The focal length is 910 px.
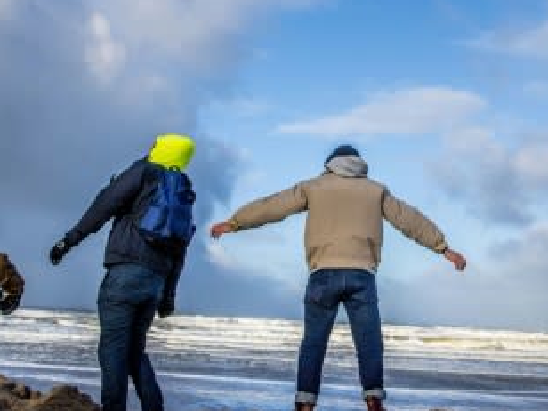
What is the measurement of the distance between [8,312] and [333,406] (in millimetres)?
5985

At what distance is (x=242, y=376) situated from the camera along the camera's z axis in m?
15.1

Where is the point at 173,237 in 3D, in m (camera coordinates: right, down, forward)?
(-0.60, 0.20, 5.75)

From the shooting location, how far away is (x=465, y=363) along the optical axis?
2291 centimetres

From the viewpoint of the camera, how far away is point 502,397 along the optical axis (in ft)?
44.1

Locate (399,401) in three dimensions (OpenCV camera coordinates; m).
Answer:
(1.69, 2.62, 12.19)

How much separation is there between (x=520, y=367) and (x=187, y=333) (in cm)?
1697

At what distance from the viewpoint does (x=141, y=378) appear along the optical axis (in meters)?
5.92

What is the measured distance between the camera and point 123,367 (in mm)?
5762

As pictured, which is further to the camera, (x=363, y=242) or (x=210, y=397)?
(x=210, y=397)

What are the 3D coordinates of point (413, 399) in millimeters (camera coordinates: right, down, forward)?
(1937, 2677, 12541)

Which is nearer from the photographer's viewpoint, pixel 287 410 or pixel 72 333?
pixel 287 410

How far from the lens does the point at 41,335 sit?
28.2 m

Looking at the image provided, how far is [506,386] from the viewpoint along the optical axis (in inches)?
614

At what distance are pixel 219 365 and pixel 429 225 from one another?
1167cm

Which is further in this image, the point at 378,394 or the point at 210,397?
the point at 210,397

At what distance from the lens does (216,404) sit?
10.4 meters

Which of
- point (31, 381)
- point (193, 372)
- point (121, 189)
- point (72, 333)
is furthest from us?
point (72, 333)

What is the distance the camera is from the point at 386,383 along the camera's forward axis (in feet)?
50.4

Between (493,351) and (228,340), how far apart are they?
9786 millimetres

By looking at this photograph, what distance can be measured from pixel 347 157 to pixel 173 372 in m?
9.57

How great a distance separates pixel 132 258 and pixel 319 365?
4.92 feet

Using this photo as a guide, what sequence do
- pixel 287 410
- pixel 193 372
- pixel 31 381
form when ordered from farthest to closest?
1. pixel 193 372
2. pixel 31 381
3. pixel 287 410
